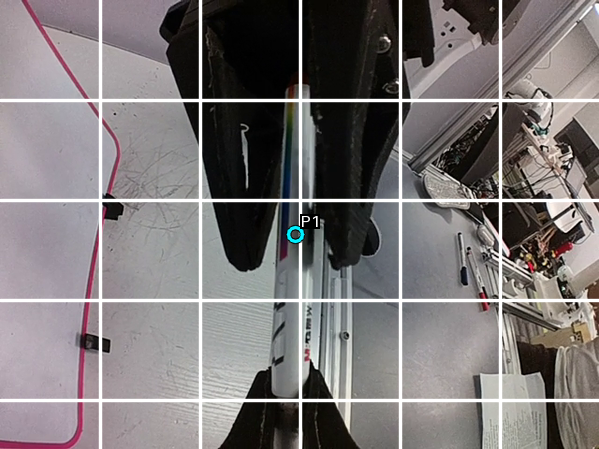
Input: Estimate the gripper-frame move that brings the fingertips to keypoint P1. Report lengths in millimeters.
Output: 1 mm right / 46 mm up / 14 mm forward
